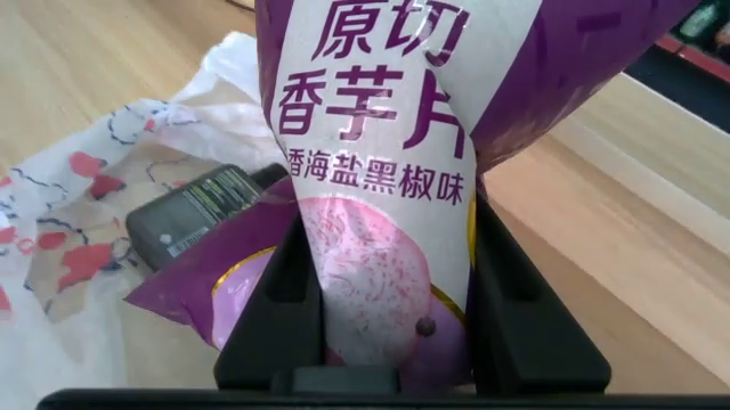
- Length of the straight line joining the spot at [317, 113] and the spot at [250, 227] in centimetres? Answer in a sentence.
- The spot at [317, 113] and the spot at [250, 227] sit about 5.8 cm from each other.
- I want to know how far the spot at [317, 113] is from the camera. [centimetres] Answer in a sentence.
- From where the picture was taken, the spot at [317, 113] is about 8.2 cm away.
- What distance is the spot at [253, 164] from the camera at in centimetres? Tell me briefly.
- The scene depth at the spot at [253, 164] is 36.2 cm.
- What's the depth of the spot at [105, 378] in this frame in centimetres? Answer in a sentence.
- Relative to the camera, the spot at [105, 378] sits at a depth of 23.7 cm.
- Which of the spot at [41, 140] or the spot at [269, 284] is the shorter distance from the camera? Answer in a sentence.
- In the comparison between the spot at [41, 140] and the spot at [269, 284], the closer to the camera is the spot at [269, 284].
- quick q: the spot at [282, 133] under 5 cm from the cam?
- No.
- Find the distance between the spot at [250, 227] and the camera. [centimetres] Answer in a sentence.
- From the viewpoint of this photo, the spot at [250, 227] is 12.5 cm away.
